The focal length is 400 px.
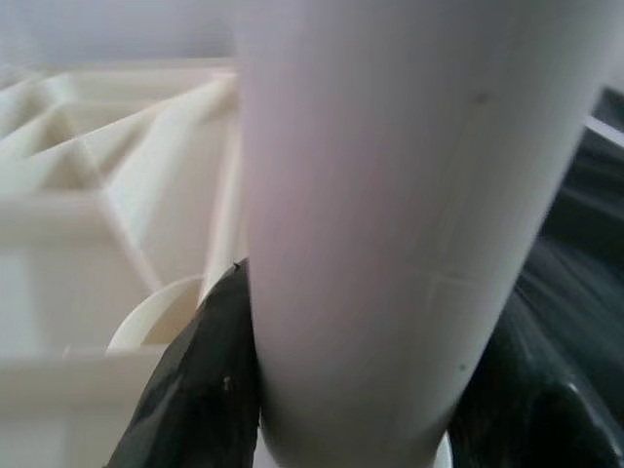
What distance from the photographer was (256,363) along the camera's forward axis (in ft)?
0.207

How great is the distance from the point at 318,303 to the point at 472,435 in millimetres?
34

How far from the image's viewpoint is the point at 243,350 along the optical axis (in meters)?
0.059

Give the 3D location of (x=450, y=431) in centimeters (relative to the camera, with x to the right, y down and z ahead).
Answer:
(2.3, 3.4, 6.5)

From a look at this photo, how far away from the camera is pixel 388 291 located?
51 millimetres

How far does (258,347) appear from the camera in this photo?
0.062 meters

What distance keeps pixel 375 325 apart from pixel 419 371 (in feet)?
0.034

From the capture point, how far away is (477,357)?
5.8 centimetres

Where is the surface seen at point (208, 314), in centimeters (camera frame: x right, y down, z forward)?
(-1.7, 1.4, 6.5)

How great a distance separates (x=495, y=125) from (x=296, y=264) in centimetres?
3.0

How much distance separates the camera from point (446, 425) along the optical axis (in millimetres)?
64

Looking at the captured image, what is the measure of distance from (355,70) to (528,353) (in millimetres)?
45

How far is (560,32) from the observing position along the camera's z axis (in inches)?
1.64

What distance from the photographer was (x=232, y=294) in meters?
0.067

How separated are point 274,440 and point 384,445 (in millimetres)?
21

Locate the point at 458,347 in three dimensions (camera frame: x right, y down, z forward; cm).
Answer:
(2.0, 1.7, 5.5)

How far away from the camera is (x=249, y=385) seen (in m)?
0.061
